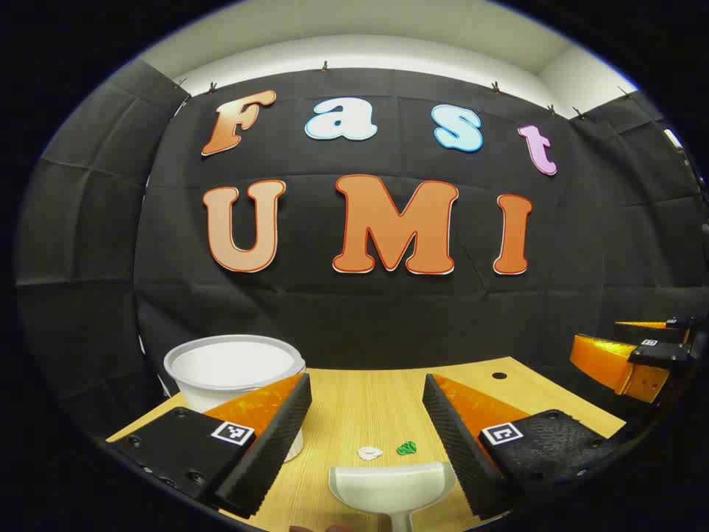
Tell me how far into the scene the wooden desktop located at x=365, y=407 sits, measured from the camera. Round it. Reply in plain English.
The depth is 0.51 meters.
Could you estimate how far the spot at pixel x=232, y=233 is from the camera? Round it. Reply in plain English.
Around 0.71 meters.
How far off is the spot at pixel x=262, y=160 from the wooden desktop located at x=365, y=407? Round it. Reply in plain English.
Somewhere around 0.93 meters.
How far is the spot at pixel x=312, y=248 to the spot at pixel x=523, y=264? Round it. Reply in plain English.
Around 0.74 meters, point to point.
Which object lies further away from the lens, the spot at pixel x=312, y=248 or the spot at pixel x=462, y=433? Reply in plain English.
The spot at pixel x=312, y=248 is deeper.
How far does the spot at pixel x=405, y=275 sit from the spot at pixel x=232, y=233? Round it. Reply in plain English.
Straight line: 0.59 meters.
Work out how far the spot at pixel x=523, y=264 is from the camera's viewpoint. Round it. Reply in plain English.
About 0.69 meters.
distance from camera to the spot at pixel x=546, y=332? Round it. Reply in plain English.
The camera is 0.68 meters from the spot at pixel x=546, y=332.
